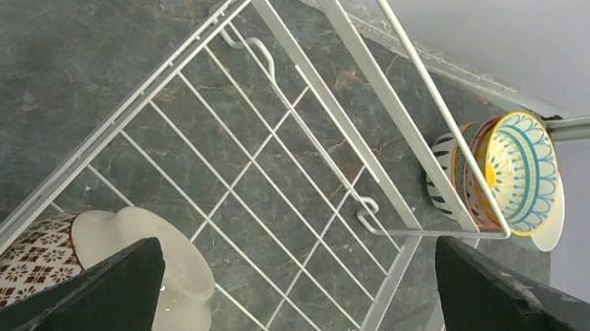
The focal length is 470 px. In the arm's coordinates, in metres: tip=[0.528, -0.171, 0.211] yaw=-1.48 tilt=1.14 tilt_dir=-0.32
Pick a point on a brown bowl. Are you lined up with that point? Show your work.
Brown bowl: pixel (36, 263)
Spot straight below the gripper: (173, 241)
Offset right in the image: about -0.057 m
Offset up in the image: about -0.008 m
Image right, in the arm's axes = (cos(yaw), sin(yaw)) = (cos(-1.48), sin(-1.48)) = (0.091, -0.996)
Image up, in the arm's axes = (-sin(yaw), cos(yaw)) = (0.996, 0.091)
Move = offset right * image right + offset up * image up = -0.057 * (0.091, -0.996) + (-0.008) * (0.996, 0.091) = (-0.013, 0.056) m
Target = tip + move = (0.528, -0.171) + (-0.013, 0.056) = (0.515, -0.115) m
Distance to move = sqrt((-0.013)^2 + 0.056^2) = 0.057 m
Lined up (within 0.02 m)? 0.057 >= 0.02, so no
